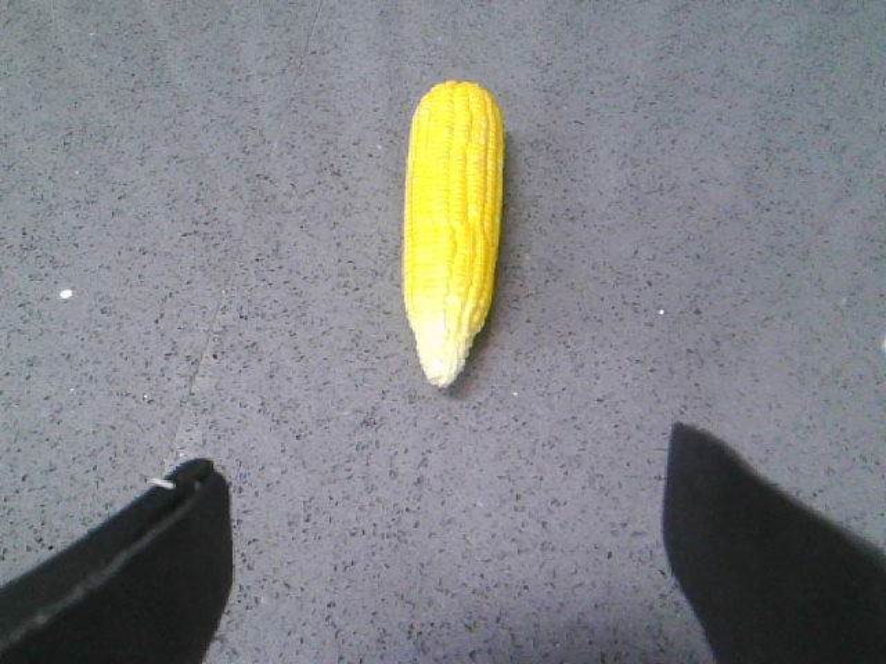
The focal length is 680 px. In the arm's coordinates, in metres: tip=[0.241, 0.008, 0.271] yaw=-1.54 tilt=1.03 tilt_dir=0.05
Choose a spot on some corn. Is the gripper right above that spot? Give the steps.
Corn: at (457, 141)
Where the gripper would land: below the image
Error right in the image ≈ 0.003 m
Error up in the image ≈ 0.236 m
Image right, in the arm's axes = (cos(yaw), sin(yaw)) = (cos(-1.54), sin(-1.54)) = (0.031, -1.000)
Image up, in the arm's axes = (-sin(yaw), cos(yaw)) = (1.000, 0.031)
Move = error right × image right + error up × image up = 0.003 × (0.031, -1.000) + 0.236 × (1.000, 0.031) = (0.236, 0.004) m
Goal = tip + move = (0.241, 0.008) + (0.236, 0.004) = (0.477, 0.012) m
Length of the move = √(0.236² + 0.004²) = 0.236 m
Lined up (within 0.02 m)? 0.236 ≥ 0.02, so no
